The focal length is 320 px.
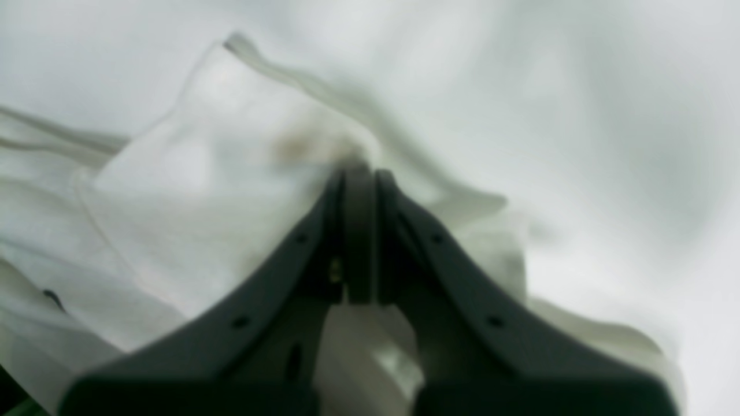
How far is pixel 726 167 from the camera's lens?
0.343 ft

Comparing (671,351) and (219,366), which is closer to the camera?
(219,366)

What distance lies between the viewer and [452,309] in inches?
2.52

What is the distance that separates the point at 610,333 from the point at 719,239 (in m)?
0.050

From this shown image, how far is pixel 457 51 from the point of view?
0.376 feet

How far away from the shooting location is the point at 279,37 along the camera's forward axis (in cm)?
12.7

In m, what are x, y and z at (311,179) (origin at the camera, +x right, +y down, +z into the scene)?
(-0.024, -0.012, 0.126)

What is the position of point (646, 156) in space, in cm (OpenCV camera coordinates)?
(9.5, -1.8, 10.8)

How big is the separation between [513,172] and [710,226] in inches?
2.74

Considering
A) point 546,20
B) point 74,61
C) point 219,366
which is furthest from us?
point 74,61

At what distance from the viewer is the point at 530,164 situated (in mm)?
117

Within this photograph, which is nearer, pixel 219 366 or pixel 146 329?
pixel 219 366

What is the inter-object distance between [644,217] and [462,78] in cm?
8.2

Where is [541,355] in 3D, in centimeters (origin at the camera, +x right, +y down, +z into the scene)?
(2.7, 2.4, 5.1)

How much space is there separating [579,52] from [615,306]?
0.096 meters

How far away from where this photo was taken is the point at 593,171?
0.113 metres

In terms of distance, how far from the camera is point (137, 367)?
1.87 inches

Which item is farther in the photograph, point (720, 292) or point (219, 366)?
point (720, 292)

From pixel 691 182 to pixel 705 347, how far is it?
2.58 inches

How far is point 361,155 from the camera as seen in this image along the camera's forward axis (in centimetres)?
12.1

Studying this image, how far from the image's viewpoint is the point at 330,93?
0.118 m

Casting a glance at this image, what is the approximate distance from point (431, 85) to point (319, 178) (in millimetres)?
56

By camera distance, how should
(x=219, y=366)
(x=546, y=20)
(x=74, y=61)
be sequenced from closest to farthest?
(x=219, y=366)
(x=546, y=20)
(x=74, y=61)
